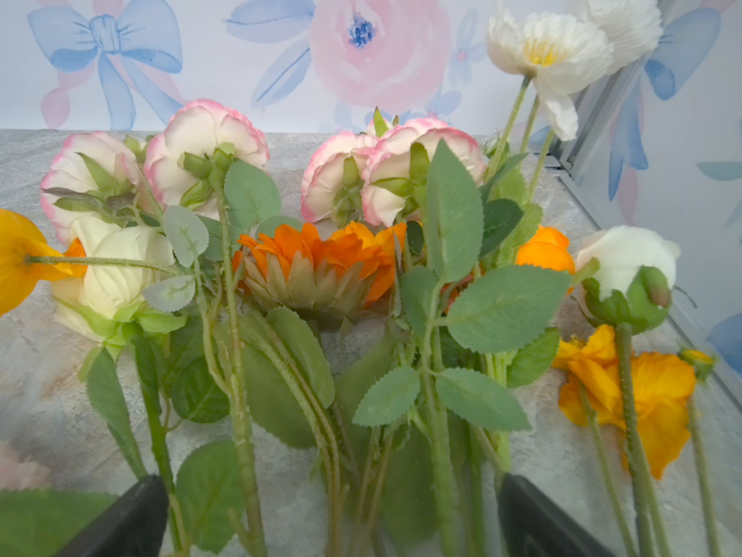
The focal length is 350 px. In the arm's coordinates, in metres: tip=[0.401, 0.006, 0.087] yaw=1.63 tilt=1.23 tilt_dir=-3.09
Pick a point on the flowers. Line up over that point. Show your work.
Flowers: at (320, 269)
Where the gripper would land: (323, 552)
Offset right in the image ≈ -0.003 m
Offset up in the image ≈ 0.093 m
Image right, in the arm's axes = (cos(yaw), sin(yaw)) = (cos(1.63), sin(1.63)) = (-0.059, 0.998)
Image up, in the arm's axes = (-sin(yaw), cos(yaw)) = (-0.998, -0.059)
Move = offset right × image right + offset up × image up = -0.003 × (-0.059, 0.998) + 0.093 × (-0.998, -0.059) = (-0.093, -0.008) m
Goal = tip + move = (0.401, 0.006) + (-0.093, -0.008) = (0.308, -0.002) m
Length of the move = √((-0.093)² + (-0.008)²) = 0.093 m
Lined up to begin with (within 0.02 m)? 0.093 ≥ 0.02, so no
